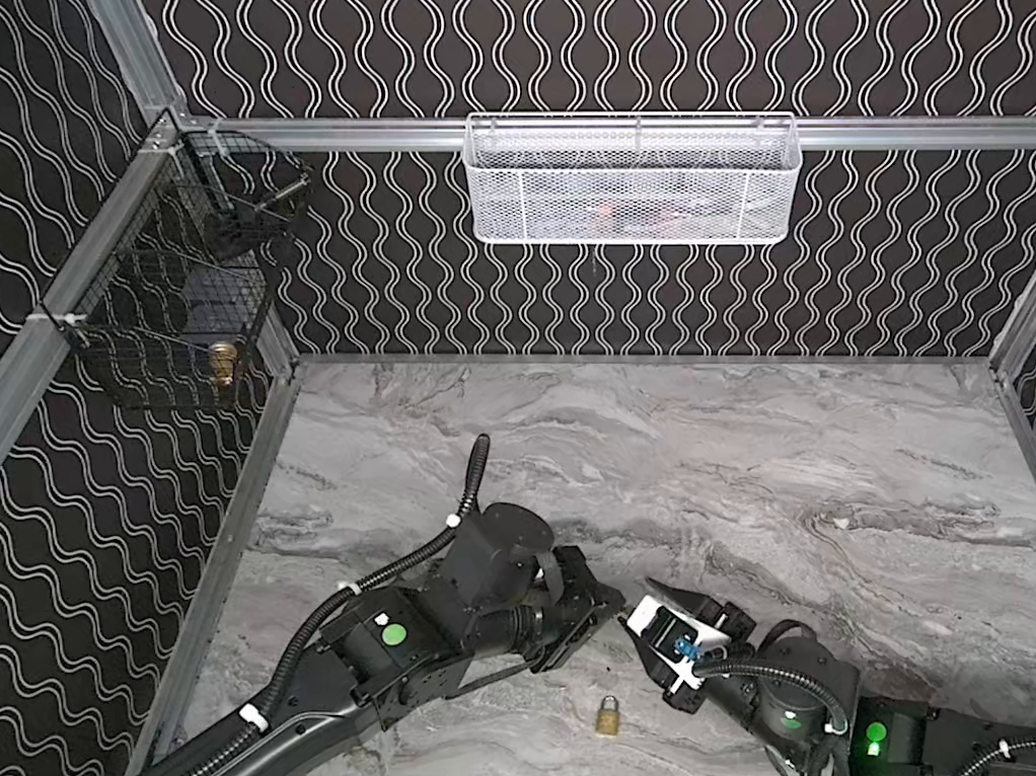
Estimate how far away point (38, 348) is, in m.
0.691
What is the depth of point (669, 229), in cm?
91.8
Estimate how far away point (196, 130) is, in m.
0.928
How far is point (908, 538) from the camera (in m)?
1.021
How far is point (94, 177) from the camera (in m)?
0.811
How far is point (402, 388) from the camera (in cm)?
119.2
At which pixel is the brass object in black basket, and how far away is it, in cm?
(222, 352), 82.3 cm
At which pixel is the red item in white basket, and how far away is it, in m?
(608, 209), 0.971 m
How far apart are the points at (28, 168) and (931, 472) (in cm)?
112.4
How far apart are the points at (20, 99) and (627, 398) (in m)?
0.789
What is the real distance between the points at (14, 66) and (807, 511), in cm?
100.0
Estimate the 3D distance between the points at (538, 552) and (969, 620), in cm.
66.0
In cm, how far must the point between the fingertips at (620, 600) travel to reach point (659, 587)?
4.7
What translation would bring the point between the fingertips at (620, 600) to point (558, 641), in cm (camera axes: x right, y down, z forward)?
-5.5, 1.7, -8.5
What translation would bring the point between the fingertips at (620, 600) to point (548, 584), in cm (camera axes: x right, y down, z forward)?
-6.3, -3.1, -8.3
